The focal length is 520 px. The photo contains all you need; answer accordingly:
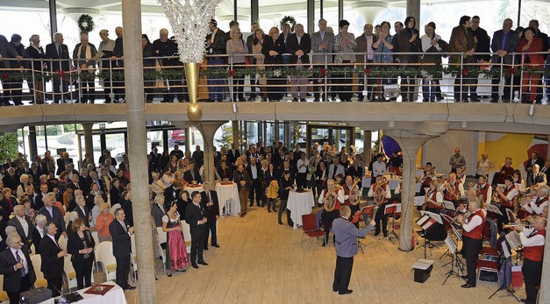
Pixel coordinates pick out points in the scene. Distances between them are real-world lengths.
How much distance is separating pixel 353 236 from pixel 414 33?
16.2ft

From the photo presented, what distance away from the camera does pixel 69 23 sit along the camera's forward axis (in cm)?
1930

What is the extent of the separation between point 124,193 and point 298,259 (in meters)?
4.18

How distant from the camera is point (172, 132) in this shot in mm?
24816

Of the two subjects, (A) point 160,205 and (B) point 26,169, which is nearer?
(A) point 160,205

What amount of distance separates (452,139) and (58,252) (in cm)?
1497

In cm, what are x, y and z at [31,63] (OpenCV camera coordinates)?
(-584, -212, 1245)

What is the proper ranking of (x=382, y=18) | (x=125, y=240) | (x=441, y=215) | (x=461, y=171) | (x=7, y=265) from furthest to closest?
(x=382, y=18), (x=461, y=171), (x=441, y=215), (x=125, y=240), (x=7, y=265)

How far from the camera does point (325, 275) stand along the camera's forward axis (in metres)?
10.9

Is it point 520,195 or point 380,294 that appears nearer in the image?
point 380,294

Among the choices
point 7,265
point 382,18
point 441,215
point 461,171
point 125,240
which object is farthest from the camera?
point 382,18

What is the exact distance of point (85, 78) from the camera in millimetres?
12588

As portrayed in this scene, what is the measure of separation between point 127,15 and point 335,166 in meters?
9.51

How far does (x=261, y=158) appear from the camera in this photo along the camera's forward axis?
16.7 meters

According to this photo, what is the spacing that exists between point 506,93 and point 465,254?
408cm

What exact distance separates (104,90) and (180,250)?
6117mm

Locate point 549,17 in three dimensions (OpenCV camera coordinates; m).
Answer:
(8.62, -4.24, 16.32)

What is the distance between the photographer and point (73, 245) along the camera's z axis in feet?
29.8

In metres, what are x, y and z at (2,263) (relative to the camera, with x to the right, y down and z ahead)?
(-4.22, 1.72, 8.04)

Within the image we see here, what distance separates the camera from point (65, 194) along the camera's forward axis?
1253 cm

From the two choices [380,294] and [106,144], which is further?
[106,144]

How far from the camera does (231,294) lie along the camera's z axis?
9933 millimetres

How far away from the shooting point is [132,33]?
777 centimetres
